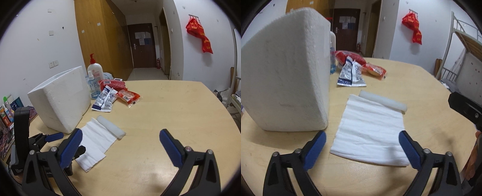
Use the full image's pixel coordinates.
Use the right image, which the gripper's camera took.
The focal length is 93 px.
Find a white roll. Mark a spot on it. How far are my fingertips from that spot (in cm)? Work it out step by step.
Where the fingertips would meet: at (361, 129), depth: about 13.1 cm
White roll: at (384, 101), depth: about 19.3 cm
Forward = object depth - fingertip depth = 19.3 - 13.1 = 6.2 cm
Right of the fingertips: about 4.8 cm
Down from the fingertips: about -4.3 cm
Total distance = sqrt(forward^2 + right^2 + down^2) = sqrt(6.2^2 + 4.8^2 + (-4.3)^2) = 8.9 cm
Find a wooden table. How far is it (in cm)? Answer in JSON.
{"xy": [421, 90], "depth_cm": 27.2}
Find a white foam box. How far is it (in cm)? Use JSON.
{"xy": [286, 72], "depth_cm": 6.0}
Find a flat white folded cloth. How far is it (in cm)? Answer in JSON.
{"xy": [370, 129], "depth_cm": 14.8}
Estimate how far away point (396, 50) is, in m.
1.353
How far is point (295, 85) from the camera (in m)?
0.074
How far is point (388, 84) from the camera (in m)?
0.267
